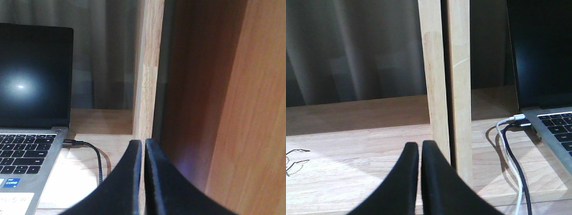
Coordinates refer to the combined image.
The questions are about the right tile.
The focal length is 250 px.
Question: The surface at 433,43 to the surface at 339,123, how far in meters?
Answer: Roughly 0.339 metres.

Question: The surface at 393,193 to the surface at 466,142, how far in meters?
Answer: Roughly 0.202 metres.

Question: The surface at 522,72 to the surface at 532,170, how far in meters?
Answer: Roughly 0.183 metres.

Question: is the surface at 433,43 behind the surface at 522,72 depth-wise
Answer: no

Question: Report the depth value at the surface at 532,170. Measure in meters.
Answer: The depth is 0.340 metres.

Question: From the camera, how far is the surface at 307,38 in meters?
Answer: Maybe 0.576 metres.

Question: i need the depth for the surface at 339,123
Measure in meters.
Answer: Its depth is about 0.489 metres.

